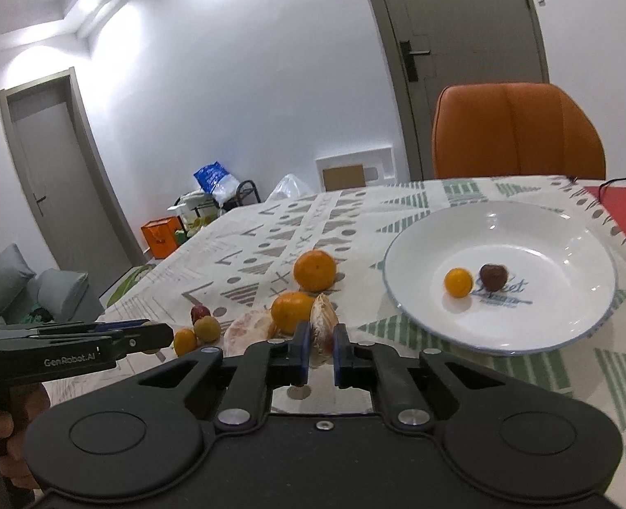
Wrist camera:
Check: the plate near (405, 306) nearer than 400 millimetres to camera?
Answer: yes
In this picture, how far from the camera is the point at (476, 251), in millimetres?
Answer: 274 millimetres
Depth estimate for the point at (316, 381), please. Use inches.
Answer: 8.3 inches
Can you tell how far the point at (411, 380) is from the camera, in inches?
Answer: 2.8 inches
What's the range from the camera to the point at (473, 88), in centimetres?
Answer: 60.0 centimetres
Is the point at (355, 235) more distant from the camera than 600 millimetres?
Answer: no
